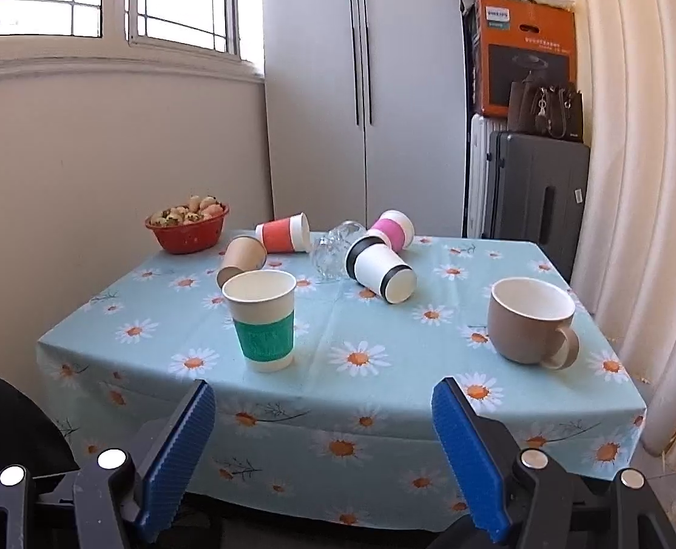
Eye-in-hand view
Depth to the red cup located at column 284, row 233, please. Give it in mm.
About 668 mm.
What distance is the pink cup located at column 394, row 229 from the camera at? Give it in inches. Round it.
About 25 in.
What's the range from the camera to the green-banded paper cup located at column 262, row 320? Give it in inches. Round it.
About 14 in.
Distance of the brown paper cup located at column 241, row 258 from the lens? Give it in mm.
About 542 mm.
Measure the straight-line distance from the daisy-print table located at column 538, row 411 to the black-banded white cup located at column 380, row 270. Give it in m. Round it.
About 0.27 m.
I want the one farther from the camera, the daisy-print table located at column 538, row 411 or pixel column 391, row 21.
Pixel column 391, row 21.
